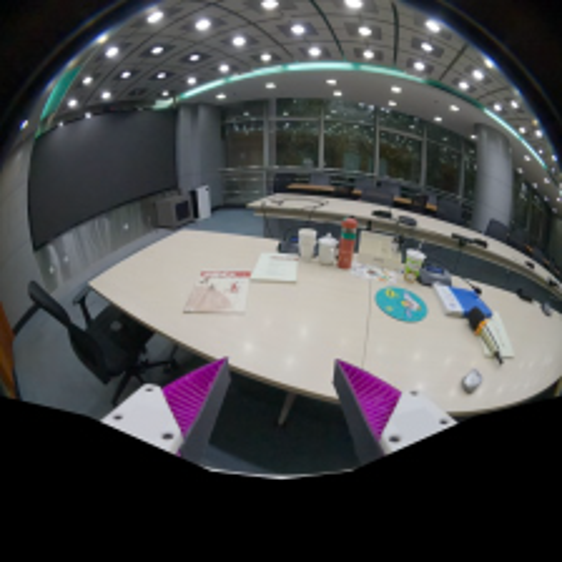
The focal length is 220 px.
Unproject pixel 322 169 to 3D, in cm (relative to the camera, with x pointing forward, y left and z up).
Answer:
(475.7, -98.8, 267.3)

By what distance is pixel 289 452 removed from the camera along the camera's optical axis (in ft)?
2.833

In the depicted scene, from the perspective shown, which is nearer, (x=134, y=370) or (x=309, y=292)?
(x=309, y=292)

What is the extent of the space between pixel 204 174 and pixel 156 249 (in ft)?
13.662

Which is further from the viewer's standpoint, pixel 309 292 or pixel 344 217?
pixel 344 217

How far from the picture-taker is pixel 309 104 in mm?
3965

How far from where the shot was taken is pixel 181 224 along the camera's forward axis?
4.127 meters

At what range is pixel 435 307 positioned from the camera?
2.318 ft

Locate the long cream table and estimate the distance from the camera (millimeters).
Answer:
(302, 322), 659 millimeters

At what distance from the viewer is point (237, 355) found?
54.3 cm

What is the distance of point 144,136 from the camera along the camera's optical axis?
9.609 feet

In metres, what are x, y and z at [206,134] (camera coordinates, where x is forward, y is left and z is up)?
(4.132, 1.766, 3.468)

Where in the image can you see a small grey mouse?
[470, 382]

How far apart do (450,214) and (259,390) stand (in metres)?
3.706

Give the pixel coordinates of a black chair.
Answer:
(76, 332)

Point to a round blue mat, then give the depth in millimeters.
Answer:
[402,304], 725 millimeters

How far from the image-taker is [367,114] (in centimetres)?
378.3

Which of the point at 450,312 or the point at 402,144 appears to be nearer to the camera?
the point at 450,312

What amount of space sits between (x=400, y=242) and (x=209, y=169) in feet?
16.261

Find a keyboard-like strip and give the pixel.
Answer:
[493, 322]

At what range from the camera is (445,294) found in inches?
28.96

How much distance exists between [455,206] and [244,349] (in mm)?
3864
